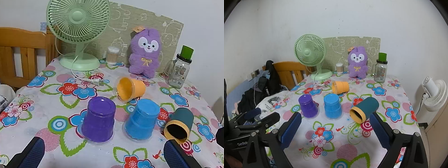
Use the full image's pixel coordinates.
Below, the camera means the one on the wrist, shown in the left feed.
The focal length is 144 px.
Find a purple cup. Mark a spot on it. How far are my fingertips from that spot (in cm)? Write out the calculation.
Where the fingertips would meet: at (103, 134), depth ≈ 13.1 cm
Purple cup: at (99, 120), depth ≈ 25.6 cm
Forward = object depth − fingertip depth = 25.6 − 13.1 = 12.5 cm
Right of the fingertips ≈ -0.7 cm
Down from the fingertips ≈ 0.7 cm
Distance = √(forward² + right² + down²) = √(12.5² + (-0.7)² + 0.7²) = 12.5 cm
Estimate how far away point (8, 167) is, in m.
0.06
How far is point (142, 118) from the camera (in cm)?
27.9
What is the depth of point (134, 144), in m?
0.30
